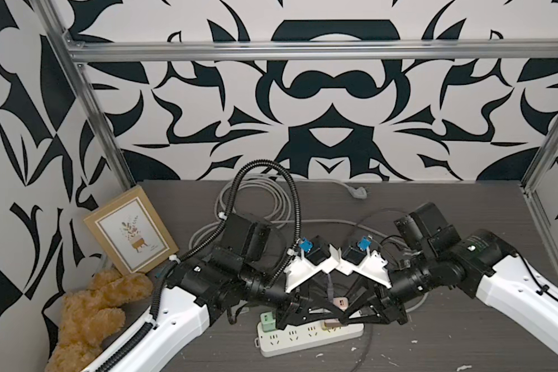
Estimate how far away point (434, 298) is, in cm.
99.9
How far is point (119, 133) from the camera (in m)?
1.132
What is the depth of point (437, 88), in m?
1.042
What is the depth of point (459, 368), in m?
0.891
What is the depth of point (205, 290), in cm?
53.0
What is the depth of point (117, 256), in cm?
97.5
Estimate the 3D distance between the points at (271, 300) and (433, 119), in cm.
73.4
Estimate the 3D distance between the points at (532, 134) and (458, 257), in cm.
77.3
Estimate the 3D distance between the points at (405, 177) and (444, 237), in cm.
69.1
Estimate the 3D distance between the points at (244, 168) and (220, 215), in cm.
7.8
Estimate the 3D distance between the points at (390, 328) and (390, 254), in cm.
35.4
